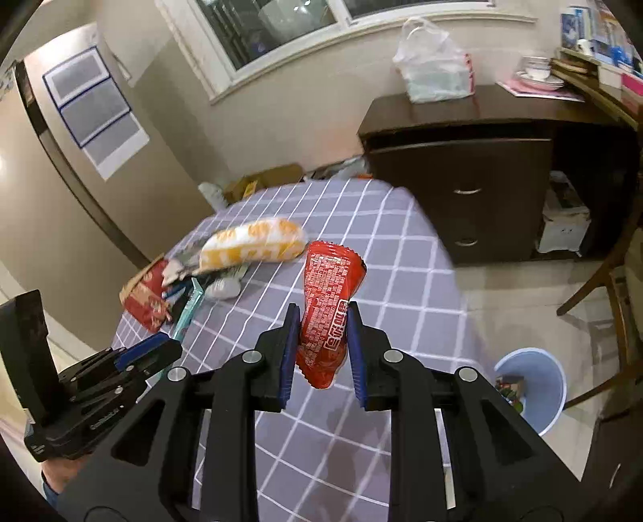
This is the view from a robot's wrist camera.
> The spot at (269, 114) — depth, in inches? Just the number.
42.8
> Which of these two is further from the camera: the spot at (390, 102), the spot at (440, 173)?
spot at (390, 102)
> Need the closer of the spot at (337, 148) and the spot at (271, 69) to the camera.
spot at (271, 69)
